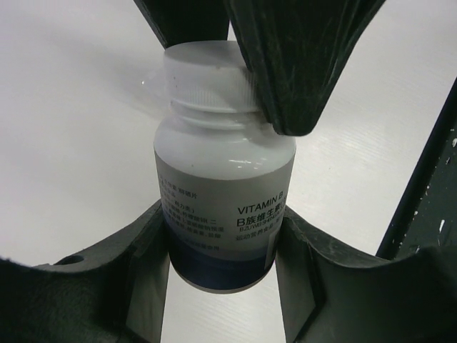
### The small bottle at pixel column 224, row 163 to the white cap at pixel column 210, row 78, how far?
2.4 centimetres

### How wide is the small bottle at pixel column 224, row 163 where the fingers would close on it?
4.5 centimetres

### What is the distance between the camera and the small bottle at pixel column 224, row 163?
8.2 centimetres

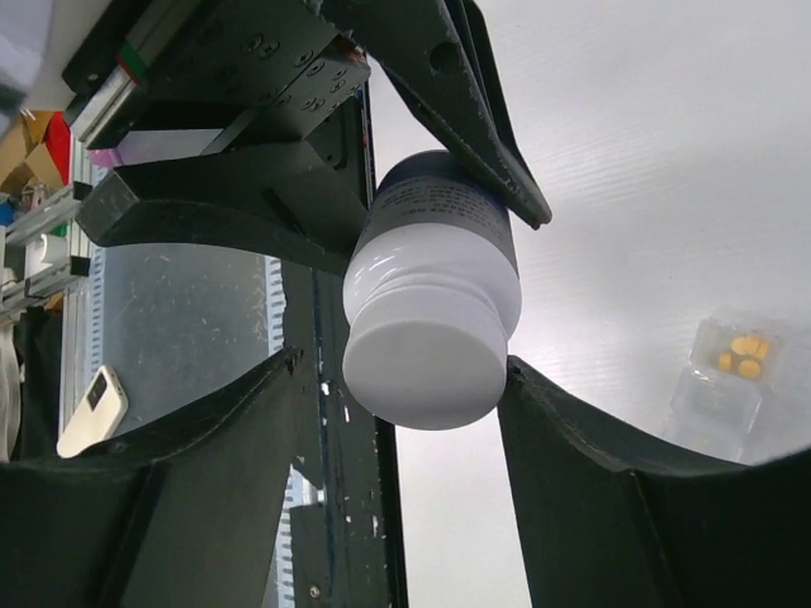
### The white cap at pixel column 426, row 347 to the small bottle at pixel column 432, row 288, how far?
1.4 centimetres

### How wide is the white cap at pixel column 426, row 347 where the fingers would close on it?
3.7 centimetres

### What is the distance between the camera and the small bottle at pixel column 432, row 288?
11.5 centimetres

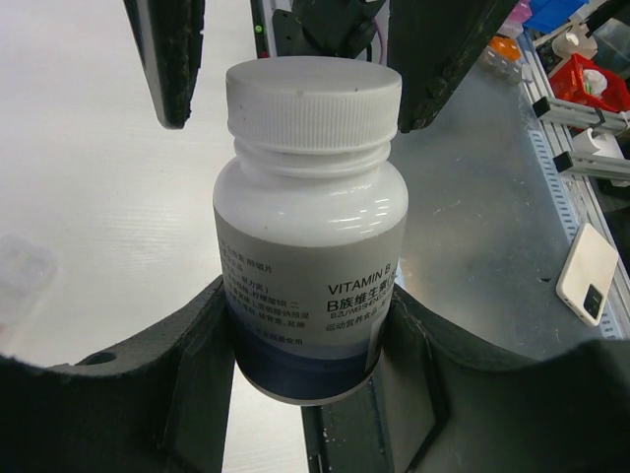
### The white cap at pixel column 293, row 103 to the small bottle at pixel column 311, row 197, how far?
2.0 centimetres

### What is the distance between the camera and the white cap at pixel column 293, row 103?
7.2 centimetres

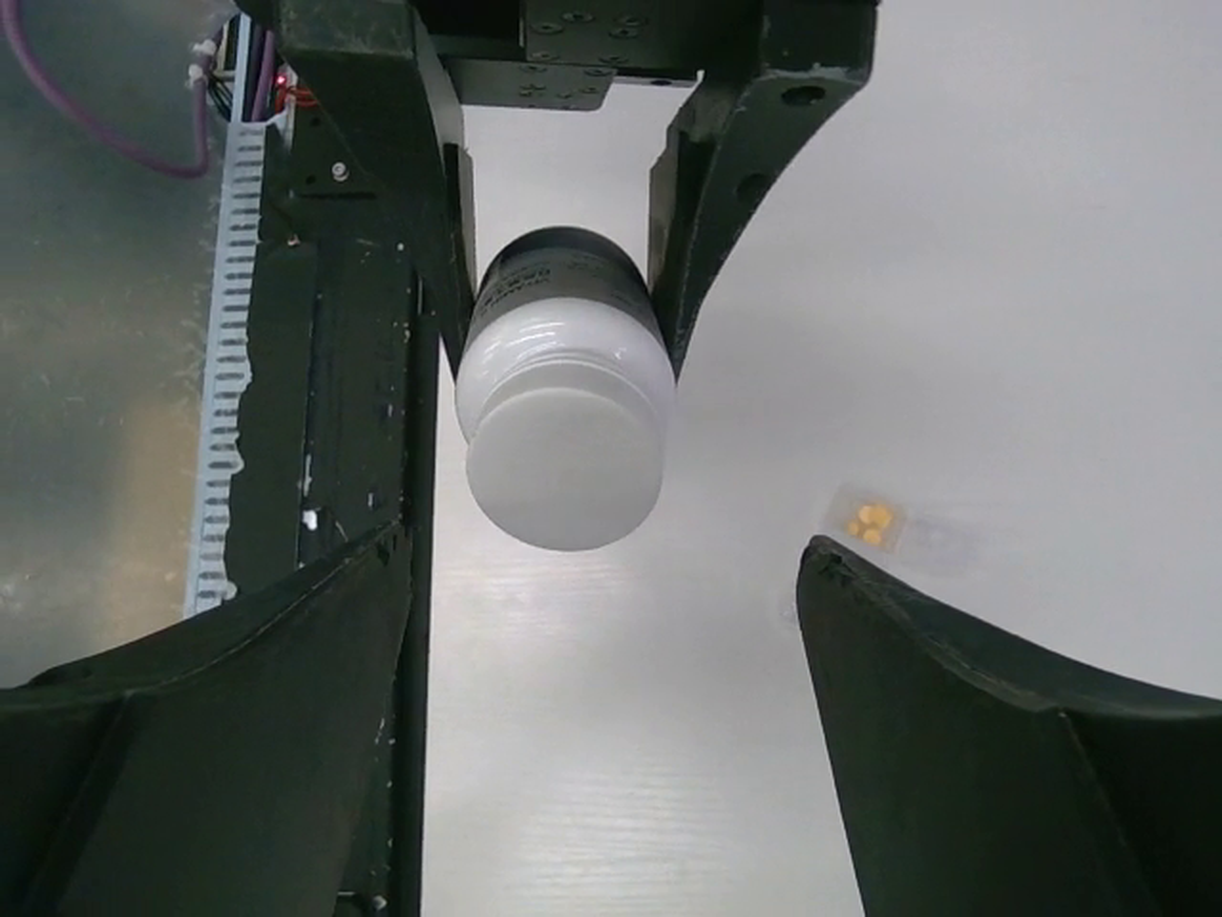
### The small bottle at pixel column 566, row 377 to the white cap at pixel column 566, row 453, how far?
1.5 centimetres

### What is the distance between the camera and the small bottle at pixel column 566, row 377?
14.3 centimetres

